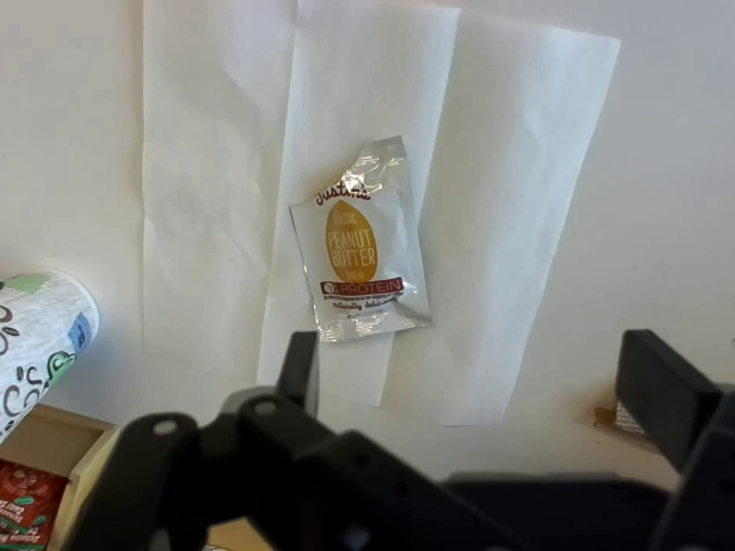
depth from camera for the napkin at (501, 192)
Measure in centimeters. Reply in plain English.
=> I'd say 30.1 centimeters.
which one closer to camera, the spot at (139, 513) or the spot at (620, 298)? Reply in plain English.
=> That would be the spot at (139, 513).
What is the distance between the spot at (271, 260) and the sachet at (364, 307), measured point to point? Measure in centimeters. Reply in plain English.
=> roughly 6.2 centimeters
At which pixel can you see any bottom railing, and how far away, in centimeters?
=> The camera can't see the bottom railing from here.
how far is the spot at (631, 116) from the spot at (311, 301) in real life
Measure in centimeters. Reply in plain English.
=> Somewhere around 20.0 centimeters.
